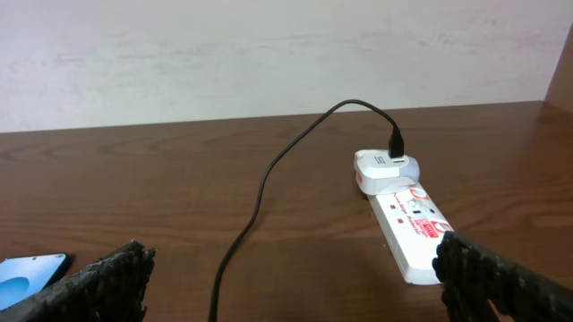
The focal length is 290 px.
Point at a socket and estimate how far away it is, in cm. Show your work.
Pixel: (407, 223)
Edge pixels: (388, 246), (446, 220)
Size in pixels = √((446 − 388)² + (246 − 220)²) = 64 px
Physical size ≈ 6.6 cm
Depth = focal length × physical size ÷ size in pixels = 290 × 6.6 ÷ 64 = 29.9 cm
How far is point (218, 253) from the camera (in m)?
0.312
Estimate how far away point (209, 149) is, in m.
0.512
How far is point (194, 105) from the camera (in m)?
0.605
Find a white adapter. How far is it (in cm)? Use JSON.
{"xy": [380, 165], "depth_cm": 33.5}
